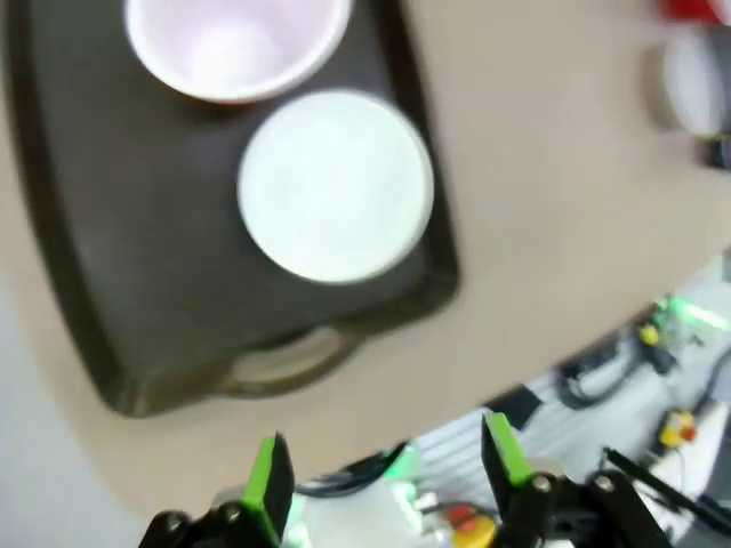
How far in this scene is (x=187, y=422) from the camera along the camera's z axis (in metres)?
0.302

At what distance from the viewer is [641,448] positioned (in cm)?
75.9

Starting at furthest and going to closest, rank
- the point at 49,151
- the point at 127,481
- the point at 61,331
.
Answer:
the point at 127,481
the point at 61,331
the point at 49,151

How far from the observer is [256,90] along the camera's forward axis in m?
0.164

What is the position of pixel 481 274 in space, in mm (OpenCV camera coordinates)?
(100, -5, 347)

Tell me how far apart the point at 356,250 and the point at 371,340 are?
0.248ft

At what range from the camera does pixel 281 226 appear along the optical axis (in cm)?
24.0

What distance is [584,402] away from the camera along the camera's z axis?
63.2cm

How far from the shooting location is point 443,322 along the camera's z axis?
0.348 metres

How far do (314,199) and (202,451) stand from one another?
0.228 m

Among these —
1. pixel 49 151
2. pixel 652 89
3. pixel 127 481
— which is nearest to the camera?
pixel 49 151

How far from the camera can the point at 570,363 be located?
0.592m

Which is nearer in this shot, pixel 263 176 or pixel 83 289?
pixel 263 176

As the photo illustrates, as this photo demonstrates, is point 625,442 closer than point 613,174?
No

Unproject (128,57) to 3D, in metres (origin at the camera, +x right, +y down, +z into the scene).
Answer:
(-0.167, -0.157, 0.228)

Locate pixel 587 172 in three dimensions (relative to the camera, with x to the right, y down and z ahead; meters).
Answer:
(0.218, -0.105, 0.357)

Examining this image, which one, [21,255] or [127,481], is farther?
[127,481]

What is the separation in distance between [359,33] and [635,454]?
991mm

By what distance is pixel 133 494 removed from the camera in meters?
0.298

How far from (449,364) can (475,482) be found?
36.8cm

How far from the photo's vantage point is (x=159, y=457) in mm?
299

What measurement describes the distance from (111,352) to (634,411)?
899 mm

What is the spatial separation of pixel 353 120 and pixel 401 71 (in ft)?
0.238
